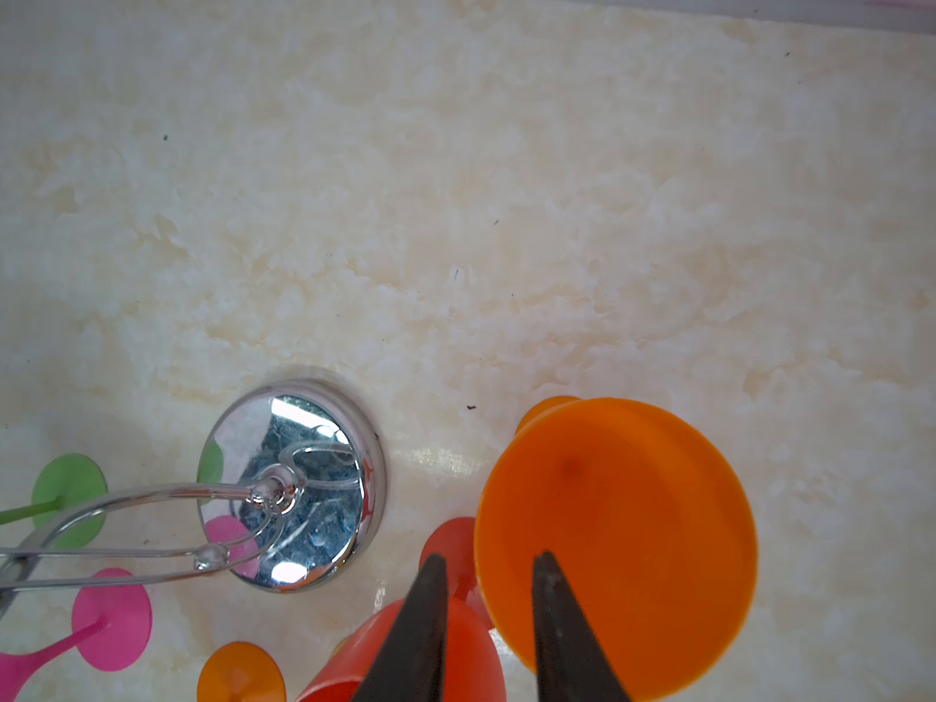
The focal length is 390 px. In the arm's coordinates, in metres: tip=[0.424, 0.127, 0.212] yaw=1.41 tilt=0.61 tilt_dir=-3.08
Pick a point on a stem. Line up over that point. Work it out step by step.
Stem: at (54, 505)
Spot straight below the gripper: (522, 462)
Offset right in the image ≈ -0.390 m
Offset up in the image ≈ -0.036 m
Image right, in the arm's axes = (cos(yaw), sin(yaw)) = (cos(1.41), sin(1.41)) = (0.160, 0.987)
Image up, in the arm's axes = (-sin(yaw), cos(yaw)) = (-0.987, 0.160)
Move = offset right × image right + offset up × image up = -0.390 × (0.160, 0.987) + (-0.036) × (-0.987, 0.160) = (-0.027, -0.391) m
Goal = tip + move = (0.424, 0.127) + (-0.027, -0.391) = (0.397, -0.264) m
Distance to move = √((-0.027)² + (-0.391)²) = 0.392 m
Lined up before moving (within 0.02 m)? 0.392 ≥ 0.02, so no
